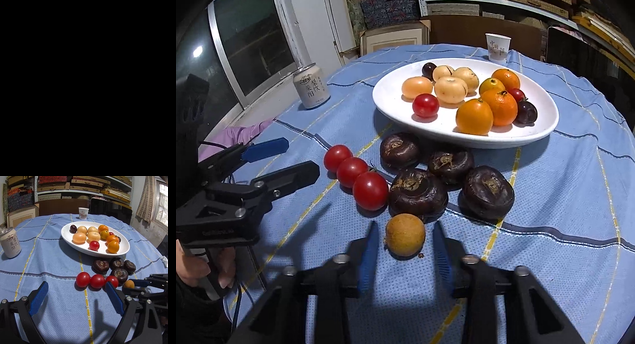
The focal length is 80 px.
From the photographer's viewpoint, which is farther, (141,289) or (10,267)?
(10,267)

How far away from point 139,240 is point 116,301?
1.578 feet

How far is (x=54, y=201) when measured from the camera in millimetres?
966

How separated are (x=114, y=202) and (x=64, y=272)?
1.682 m

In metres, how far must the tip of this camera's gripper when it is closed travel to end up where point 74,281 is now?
0.037

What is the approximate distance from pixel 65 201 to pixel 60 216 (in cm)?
82.3

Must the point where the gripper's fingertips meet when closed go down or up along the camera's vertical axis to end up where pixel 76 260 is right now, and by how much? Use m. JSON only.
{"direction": "up", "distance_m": 0.037}

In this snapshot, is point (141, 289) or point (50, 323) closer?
point (50, 323)

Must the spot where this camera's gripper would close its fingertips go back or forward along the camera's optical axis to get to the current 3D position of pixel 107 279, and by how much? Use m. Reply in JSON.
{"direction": "forward", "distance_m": 0.025}

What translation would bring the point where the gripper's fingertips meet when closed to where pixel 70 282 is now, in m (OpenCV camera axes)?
(-0.017, 0.010, 0.033)

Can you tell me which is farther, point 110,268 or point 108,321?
point 110,268

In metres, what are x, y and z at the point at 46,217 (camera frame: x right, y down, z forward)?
(-0.285, -0.337, 0.505)

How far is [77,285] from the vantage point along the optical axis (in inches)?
6.27

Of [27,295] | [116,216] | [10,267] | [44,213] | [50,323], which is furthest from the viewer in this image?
[116,216]

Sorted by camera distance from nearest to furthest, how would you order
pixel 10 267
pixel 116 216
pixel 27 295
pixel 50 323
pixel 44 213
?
pixel 50 323
pixel 27 295
pixel 10 267
pixel 44 213
pixel 116 216

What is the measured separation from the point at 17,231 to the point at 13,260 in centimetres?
24.3

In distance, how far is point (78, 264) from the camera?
0.665 ft

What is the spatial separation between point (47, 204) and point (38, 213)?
22.4 centimetres

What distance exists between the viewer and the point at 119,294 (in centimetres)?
8.1

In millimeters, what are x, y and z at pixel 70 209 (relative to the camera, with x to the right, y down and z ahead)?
(-214, -851, 1131)

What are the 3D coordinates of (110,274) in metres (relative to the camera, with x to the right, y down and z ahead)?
(0.066, 0.036, 0.190)

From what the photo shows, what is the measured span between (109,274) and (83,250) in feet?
0.297

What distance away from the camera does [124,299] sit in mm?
72

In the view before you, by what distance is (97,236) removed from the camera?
0.253 meters

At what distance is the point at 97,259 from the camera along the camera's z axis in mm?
198

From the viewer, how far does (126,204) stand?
127.0 centimetres

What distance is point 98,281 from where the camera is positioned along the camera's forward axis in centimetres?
14.9
